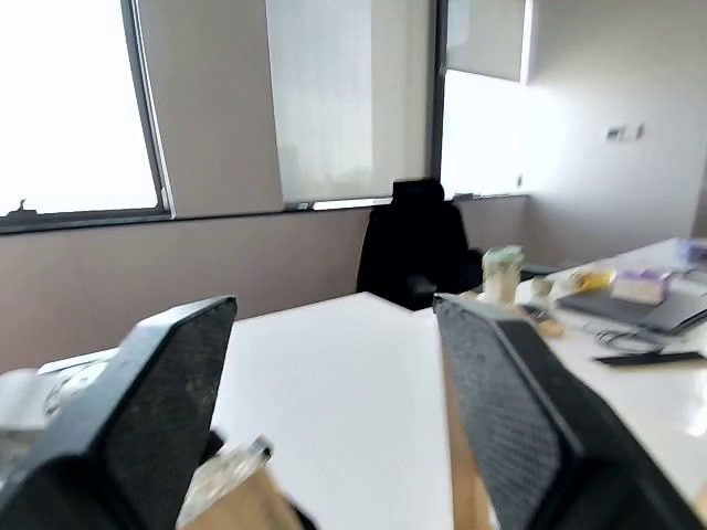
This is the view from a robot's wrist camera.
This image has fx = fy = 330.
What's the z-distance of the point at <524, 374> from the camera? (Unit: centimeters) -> 6.2 cm
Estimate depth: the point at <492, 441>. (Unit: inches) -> 2.8 in
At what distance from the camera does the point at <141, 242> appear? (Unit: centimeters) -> 116.8 cm
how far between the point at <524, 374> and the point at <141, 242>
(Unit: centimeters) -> 134.3 cm
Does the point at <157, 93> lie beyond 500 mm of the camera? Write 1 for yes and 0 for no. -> 1
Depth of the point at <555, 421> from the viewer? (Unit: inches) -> 2.1 in
